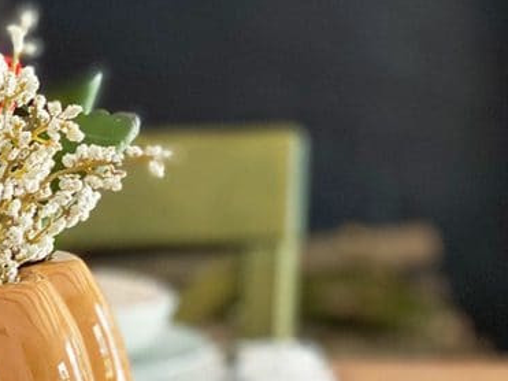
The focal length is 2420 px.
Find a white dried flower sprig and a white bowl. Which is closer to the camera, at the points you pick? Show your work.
White dried flower sprig: pixel (2, 177), depth ≈ 82.5 cm
White bowl: pixel (138, 306), depth ≈ 144.8 cm
Depths: 82.5 < 144.8
Closer: white dried flower sprig
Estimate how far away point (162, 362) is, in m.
1.48
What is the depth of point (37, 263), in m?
0.88
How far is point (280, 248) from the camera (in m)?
2.16
